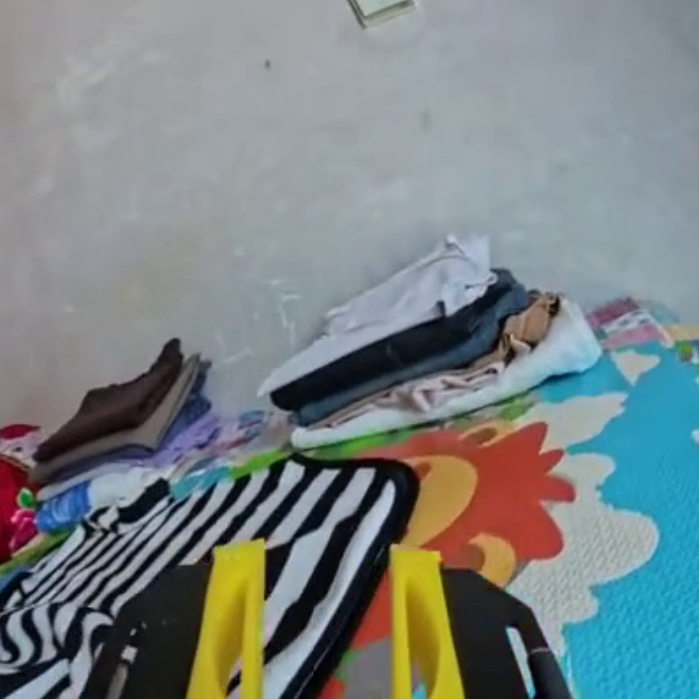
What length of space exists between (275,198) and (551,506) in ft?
3.594

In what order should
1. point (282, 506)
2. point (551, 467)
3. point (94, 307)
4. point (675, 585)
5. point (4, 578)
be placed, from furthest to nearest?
point (94, 307), point (4, 578), point (282, 506), point (551, 467), point (675, 585)

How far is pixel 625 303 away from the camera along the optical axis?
1140 millimetres

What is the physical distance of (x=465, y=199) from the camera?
1.223 metres

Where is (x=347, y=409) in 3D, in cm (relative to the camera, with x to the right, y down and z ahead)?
(-0.3, 11.0, 94.1)

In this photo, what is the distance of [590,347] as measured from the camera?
770 mm

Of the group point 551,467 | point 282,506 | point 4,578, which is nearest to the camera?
point 551,467

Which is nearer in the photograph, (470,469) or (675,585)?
(675,585)

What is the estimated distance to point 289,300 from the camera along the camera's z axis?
1.395m

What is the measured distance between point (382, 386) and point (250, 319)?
658 mm

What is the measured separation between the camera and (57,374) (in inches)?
65.03

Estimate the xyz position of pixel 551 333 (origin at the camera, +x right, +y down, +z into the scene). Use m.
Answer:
(0.316, -0.041, 0.778)

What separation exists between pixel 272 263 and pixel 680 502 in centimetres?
117.1

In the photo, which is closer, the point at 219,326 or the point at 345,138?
the point at 345,138

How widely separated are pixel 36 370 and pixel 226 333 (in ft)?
2.699

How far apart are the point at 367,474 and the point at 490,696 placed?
0.657 metres

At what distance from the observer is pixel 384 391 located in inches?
35.31

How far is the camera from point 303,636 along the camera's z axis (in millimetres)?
398

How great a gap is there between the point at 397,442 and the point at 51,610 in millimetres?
634

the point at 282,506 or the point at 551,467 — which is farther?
the point at 282,506

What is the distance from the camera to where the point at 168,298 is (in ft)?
4.846

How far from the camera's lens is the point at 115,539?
0.962 metres

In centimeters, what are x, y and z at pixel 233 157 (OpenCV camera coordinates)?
(-29.0, -52.3, 132.0)
